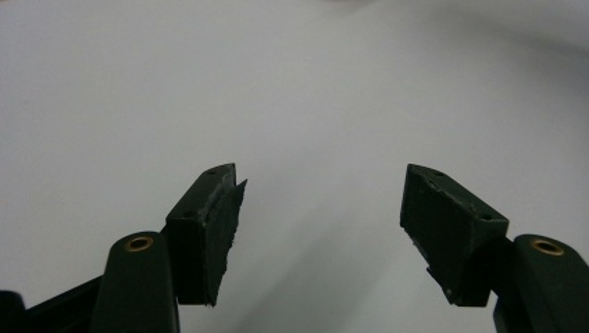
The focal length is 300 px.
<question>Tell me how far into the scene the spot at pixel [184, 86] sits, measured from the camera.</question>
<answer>Around 0.246 meters</answer>
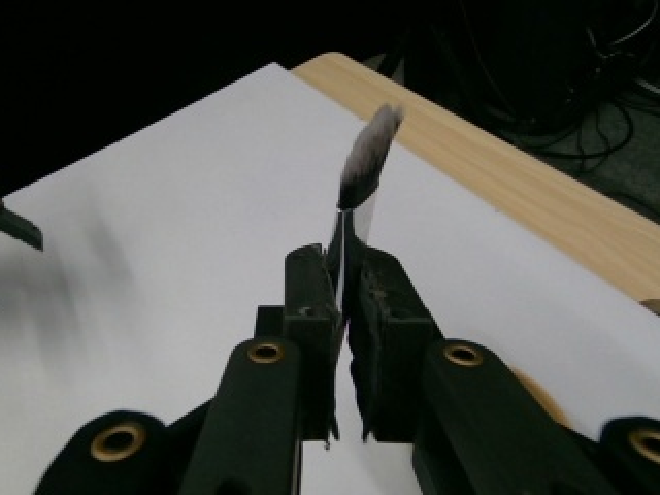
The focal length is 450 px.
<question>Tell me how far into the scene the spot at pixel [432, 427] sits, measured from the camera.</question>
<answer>Around 0.073 meters</answer>
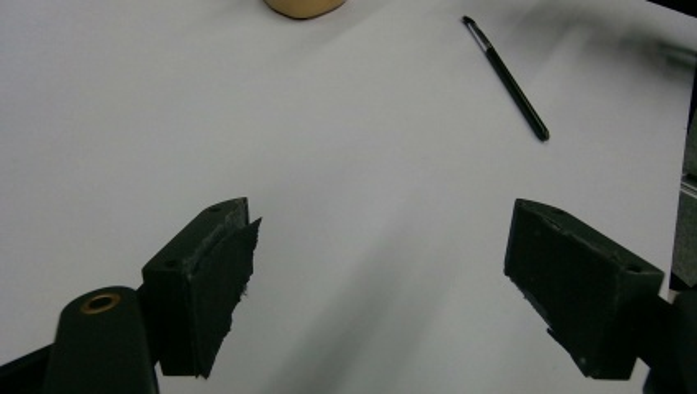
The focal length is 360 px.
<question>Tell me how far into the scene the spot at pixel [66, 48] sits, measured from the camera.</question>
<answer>Around 0.257 meters</answer>
